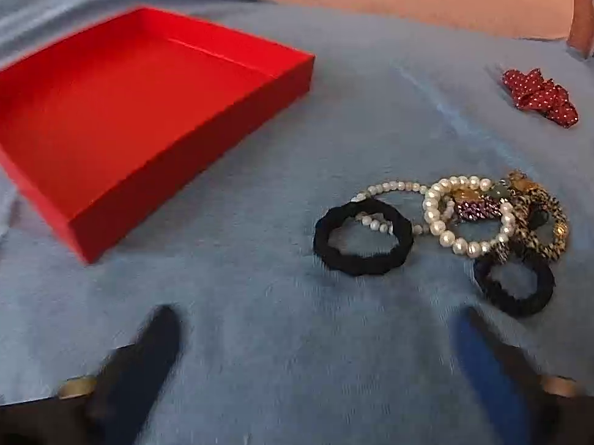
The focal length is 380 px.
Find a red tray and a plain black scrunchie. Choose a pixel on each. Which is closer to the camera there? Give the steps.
Red tray: at (99, 124), depth ≈ 25.0 cm
Plain black scrunchie: at (381, 262), depth ≈ 19.1 cm
Depths: 19.1 < 25.0
Closer to the camera: plain black scrunchie
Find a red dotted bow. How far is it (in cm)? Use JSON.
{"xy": [534, 94], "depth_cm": 35.0}
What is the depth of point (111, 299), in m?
0.162
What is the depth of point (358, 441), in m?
0.133
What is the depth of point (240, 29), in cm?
41.2
